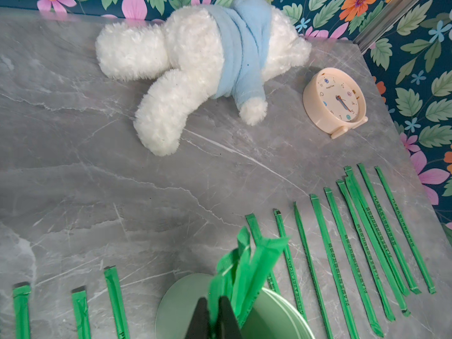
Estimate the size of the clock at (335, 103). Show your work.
Real size: about 12.3 cm
Edge pixels: (318, 72), (349, 129)
Size in the image = sqrt((349 - 318)^2 + (129 - 72)^2) = 65 px
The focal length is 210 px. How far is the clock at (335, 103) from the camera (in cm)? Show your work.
Distance from the camera = focal length * real size / size in the image = 210 * 12.3 / 65 = 39.7 cm
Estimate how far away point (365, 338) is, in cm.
32.6
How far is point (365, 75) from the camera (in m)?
0.534
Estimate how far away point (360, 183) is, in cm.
42.0
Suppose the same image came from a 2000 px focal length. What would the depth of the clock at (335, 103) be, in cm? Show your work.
Distance from the camera = focal length * real size / size in the image = 2000 * 12.3 / 65 = 378.5 cm
